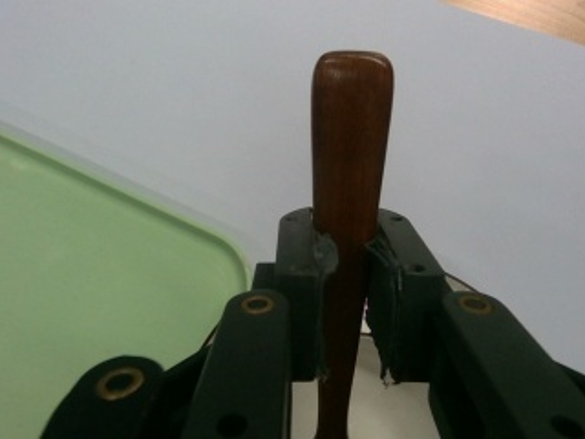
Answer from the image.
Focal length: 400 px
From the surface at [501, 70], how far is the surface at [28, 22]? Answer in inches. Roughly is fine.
14 inches
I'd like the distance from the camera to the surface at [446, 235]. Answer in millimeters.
238 millimeters
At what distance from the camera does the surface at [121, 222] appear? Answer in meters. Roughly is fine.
0.25 meters
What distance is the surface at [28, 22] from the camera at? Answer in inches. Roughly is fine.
12 inches
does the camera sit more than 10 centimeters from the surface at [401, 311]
No
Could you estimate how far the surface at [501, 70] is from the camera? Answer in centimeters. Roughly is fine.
28 centimeters
